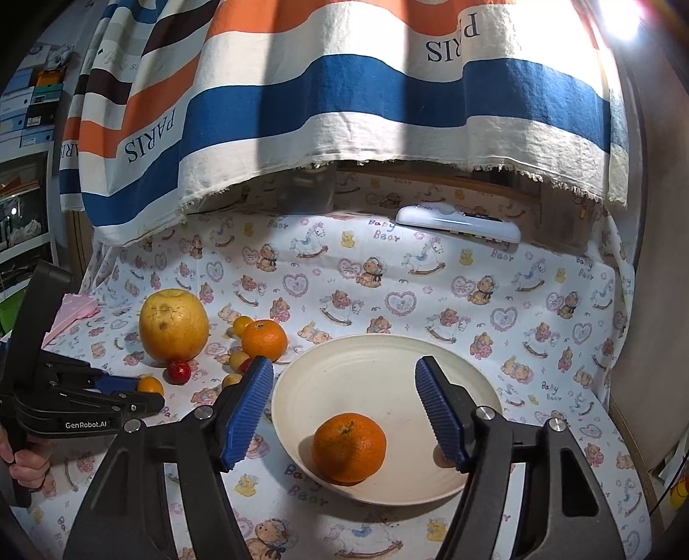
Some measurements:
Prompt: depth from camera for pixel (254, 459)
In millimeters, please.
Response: About 161 millimeters

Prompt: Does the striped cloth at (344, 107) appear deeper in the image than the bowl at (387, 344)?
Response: Nope

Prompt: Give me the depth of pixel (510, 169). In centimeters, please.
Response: About 18.3 centimeters

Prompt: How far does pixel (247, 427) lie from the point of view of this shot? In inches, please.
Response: About 3.0 inches

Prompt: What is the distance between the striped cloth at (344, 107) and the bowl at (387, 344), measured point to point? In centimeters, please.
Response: About 24.4 centimeters

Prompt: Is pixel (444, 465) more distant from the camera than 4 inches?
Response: Yep

